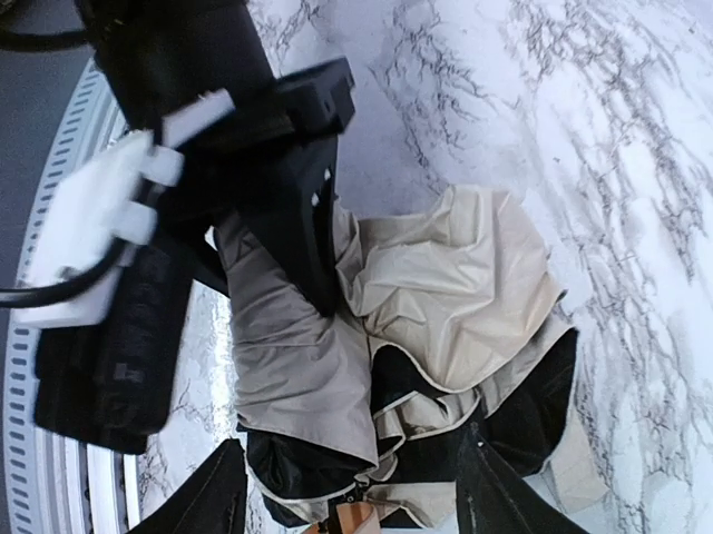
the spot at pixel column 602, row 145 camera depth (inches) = 9.6
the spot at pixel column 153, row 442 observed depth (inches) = 7.2
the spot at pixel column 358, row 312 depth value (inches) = 6.3
